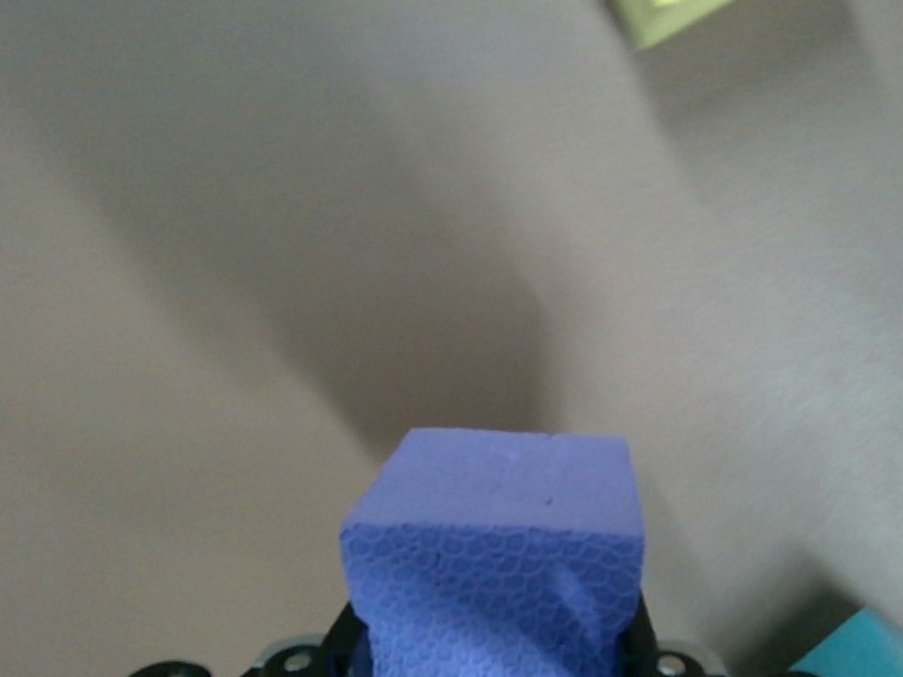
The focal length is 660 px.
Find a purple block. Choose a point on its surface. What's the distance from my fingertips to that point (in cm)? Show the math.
Where the fingertips would meet: pixel (501, 627), depth ≈ 16.4 cm
Purple block: pixel (494, 545), depth ≈ 12.7 cm
Ahead = object depth - fingertip depth = 12.7 - 16.4 = -3.7 cm
Right of the fingertips ≈ 0.1 cm
Down from the fingertips ≈ -3.0 cm
Distance = √(ahead² + right² + down²) = √((-3.7)² + 0.1² + (-3.0)²) = 4.8 cm
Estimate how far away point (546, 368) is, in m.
0.224
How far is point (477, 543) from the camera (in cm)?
12.7
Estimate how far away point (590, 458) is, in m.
0.160
